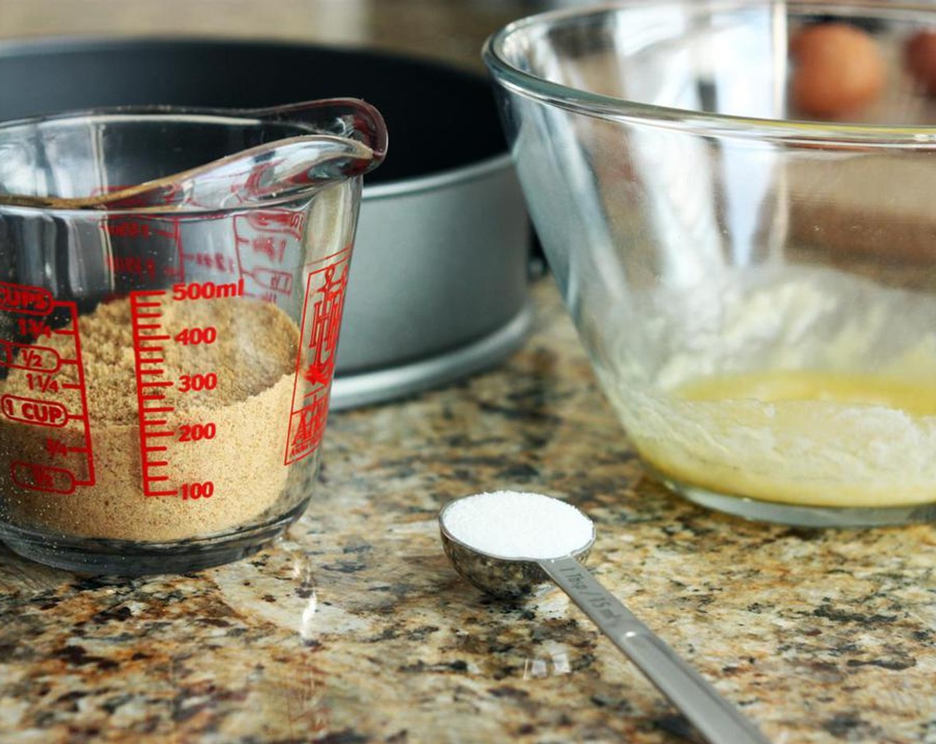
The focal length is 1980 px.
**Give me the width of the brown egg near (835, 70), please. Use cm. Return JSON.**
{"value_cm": 4.7}

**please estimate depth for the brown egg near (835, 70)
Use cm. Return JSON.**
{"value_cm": 93.9}

